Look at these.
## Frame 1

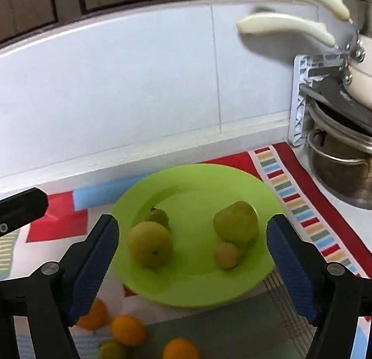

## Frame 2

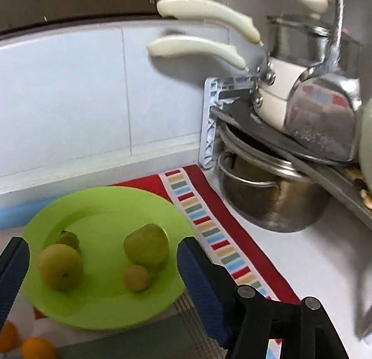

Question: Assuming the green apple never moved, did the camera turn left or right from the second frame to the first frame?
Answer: Left.

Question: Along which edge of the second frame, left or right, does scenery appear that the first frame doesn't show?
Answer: Right.

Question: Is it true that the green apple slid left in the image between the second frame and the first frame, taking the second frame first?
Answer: No.

